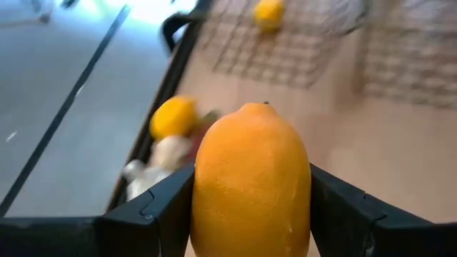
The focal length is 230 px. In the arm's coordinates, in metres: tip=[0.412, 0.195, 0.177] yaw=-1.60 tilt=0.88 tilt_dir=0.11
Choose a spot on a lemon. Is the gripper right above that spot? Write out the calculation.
Lemon: pixel (249, 178)
Where the gripper would land: (251, 171)
Error right in the picture ≈ 0.001 m
Error up in the picture ≈ -0.014 m
Picture right, in the arm's axes = (cos(yaw), sin(yaw)) = (cos(-1.60), sin(-1.60)) = (-0.029, -1.000)
Picture up, in the arm's axes = (-sin(yaw), cos(yaw)) = (1.000, -0.029)
Move = error right × picture right + error up × picture up = 0.001 × (-0.029, -1.000) + (-0.014) × (1.000, -0.029) = (-0.014, -0.001) m
New position = tip + move = (0.412, 0.195) + (-0.014, -0.001) = (0.398, 0.194) m
Length of the move = √((-0.014)² + (-0.001)²) = 0.014 m
Lined up (within 0.02 m)? 0.014 < 0.02, so yes
